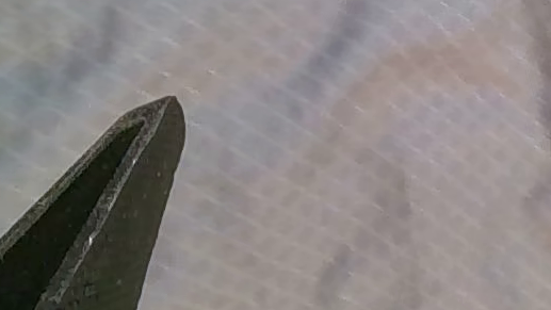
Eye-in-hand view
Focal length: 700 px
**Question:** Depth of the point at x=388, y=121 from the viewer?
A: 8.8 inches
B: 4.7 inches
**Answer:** A

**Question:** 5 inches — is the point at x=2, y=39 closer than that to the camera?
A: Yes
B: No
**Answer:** B

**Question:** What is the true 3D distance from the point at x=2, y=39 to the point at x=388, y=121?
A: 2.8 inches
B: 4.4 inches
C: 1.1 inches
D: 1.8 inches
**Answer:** B

